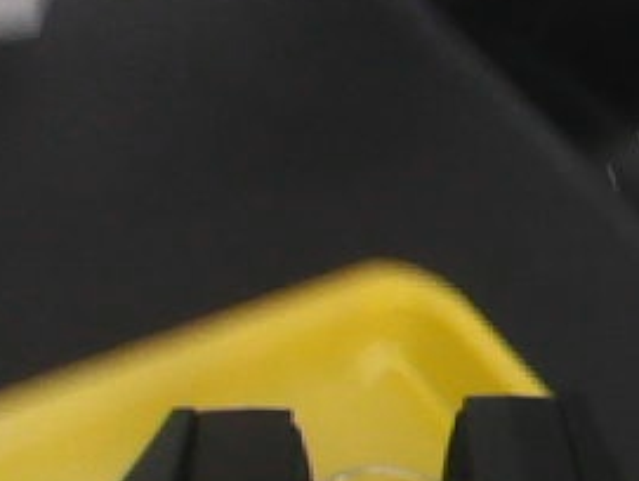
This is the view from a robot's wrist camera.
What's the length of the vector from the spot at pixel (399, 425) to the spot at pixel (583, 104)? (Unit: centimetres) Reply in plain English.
roughly 63.1 cm
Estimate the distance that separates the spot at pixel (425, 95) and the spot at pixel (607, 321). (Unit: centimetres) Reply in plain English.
16.8 cm
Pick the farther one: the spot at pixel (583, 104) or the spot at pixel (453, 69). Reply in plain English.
Farther: the spot at pixel (583, 104)
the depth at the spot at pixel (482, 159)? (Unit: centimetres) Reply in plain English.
Close to 63.3 cm.
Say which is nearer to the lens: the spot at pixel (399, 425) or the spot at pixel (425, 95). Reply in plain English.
The spot at pixel (399, 425) is nearer.
